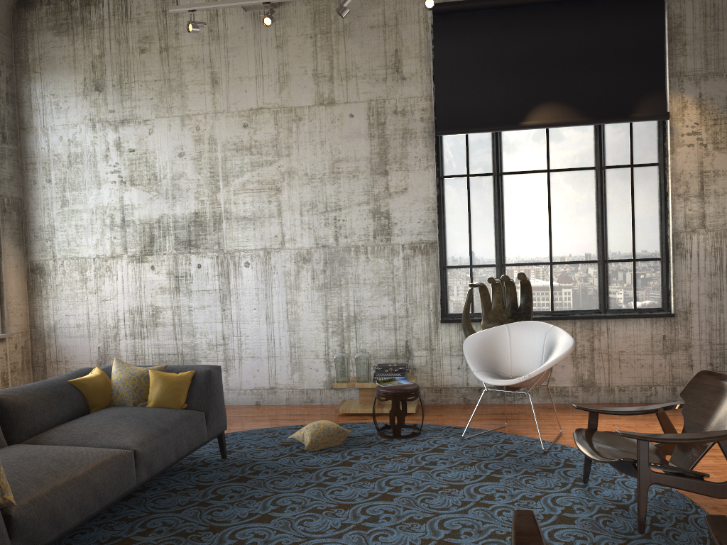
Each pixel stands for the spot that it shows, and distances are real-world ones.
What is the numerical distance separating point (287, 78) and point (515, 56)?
8.55ft

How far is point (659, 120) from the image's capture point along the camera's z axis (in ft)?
22.5

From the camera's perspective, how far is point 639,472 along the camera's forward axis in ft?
11.9

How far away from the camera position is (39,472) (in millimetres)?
3352

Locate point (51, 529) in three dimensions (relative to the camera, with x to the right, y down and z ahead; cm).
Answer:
(-156, 118, 315)

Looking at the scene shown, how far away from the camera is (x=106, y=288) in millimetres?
7803

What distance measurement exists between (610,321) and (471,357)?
2086mm

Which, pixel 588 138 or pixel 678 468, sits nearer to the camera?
pixel 678 468

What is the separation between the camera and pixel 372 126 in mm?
7228

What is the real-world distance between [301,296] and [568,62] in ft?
13.0

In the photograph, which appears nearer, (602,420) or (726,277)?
(602,420)

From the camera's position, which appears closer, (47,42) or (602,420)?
(602,420)

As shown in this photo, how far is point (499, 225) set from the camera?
281 inches

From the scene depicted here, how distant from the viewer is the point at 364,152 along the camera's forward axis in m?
7.25

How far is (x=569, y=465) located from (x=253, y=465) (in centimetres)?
252

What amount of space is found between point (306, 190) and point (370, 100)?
127cm

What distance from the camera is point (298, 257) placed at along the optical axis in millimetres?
7422

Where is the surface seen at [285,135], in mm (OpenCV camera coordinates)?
(-921, -1842, 7386)

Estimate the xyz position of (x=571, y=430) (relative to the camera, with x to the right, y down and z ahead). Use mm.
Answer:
(1949, 1288, 5885)

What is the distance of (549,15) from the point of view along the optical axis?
6855 millimetres

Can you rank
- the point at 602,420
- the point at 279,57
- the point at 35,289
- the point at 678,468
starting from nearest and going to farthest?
the point at 678,468
the point at 602,420
the point at 279,57
the point at 35,289

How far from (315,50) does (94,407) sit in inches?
184

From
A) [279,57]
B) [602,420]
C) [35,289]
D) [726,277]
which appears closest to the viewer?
[602,420]
